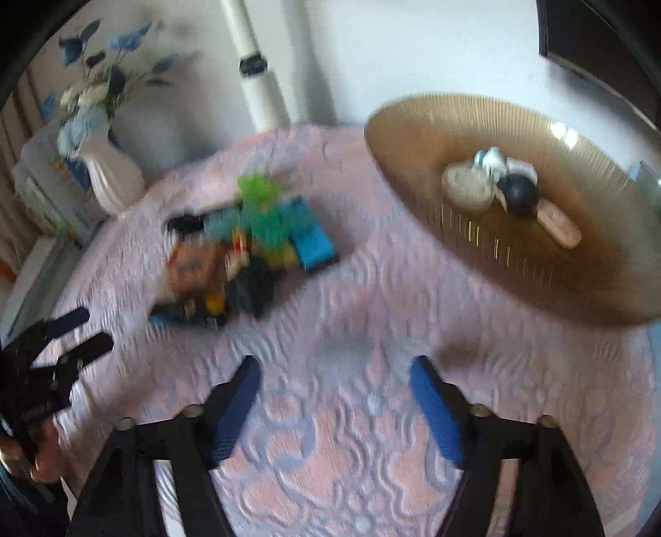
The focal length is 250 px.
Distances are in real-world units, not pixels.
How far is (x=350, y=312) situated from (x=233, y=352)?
72 mm

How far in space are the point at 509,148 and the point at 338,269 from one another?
21.8 cm

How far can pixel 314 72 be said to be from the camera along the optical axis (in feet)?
0.855

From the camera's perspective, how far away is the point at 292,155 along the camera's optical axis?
0.234m

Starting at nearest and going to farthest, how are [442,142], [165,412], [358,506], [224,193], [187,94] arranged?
[358,506], [165,412], [442,142], [224,193], [187,94]

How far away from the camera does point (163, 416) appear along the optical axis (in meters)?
0.122

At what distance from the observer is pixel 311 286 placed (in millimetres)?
152

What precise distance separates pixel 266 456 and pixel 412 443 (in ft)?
0.231

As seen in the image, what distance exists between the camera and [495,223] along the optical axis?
0.510ft

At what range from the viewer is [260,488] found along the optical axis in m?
0.094

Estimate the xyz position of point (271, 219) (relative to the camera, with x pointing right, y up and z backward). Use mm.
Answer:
(-43, 50, -173)

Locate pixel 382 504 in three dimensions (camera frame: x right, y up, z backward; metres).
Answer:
(0.023, -0.097, -0.082)

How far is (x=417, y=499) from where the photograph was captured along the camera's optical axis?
0.079 m

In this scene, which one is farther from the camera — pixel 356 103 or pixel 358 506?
pixel 356 103

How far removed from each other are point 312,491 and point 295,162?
260 mm

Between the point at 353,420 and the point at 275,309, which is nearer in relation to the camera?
the point at 353,420

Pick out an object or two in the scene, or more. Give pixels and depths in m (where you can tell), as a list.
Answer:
- dark ball (521, 193): 0.144 m
- blue block (313, 244): 0.162 m
- ribbed golden bowl (516, 269)

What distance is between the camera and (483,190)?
159mm
